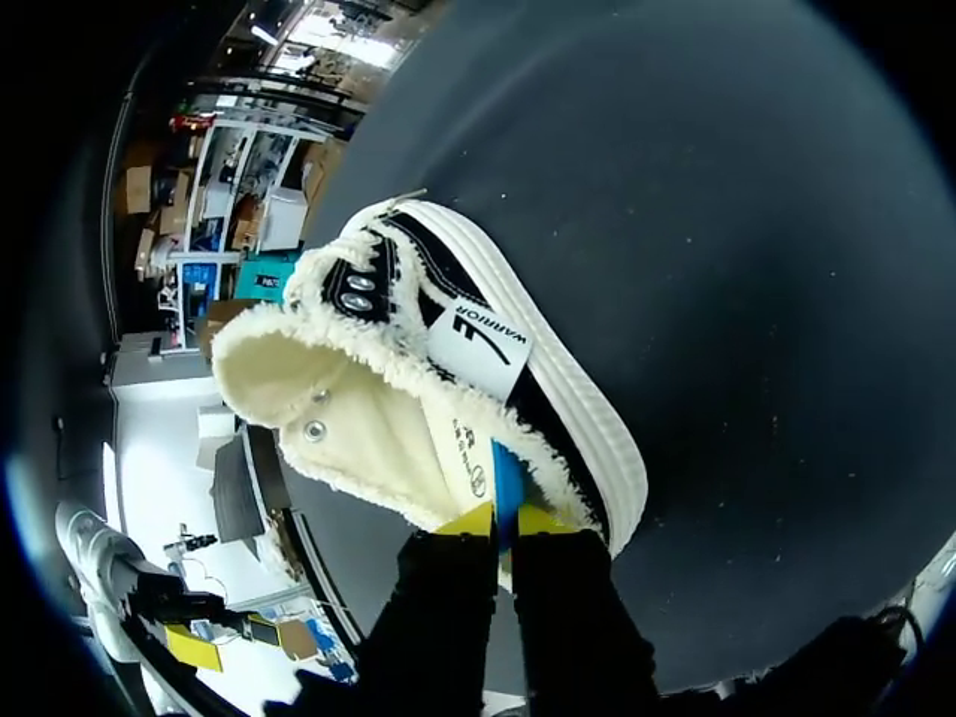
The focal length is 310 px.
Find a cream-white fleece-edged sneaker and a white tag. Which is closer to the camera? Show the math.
Cream-white fleece-edged sneaker: at (336, 366), depth ≈ 13.9 cm
White tag: at (475, 344), depth ≈ 10.7 cm
Compare the depths: 10.7 < 13.9
Answer: white tag
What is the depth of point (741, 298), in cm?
8.9
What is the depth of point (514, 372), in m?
0.106
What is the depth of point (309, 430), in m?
0.125
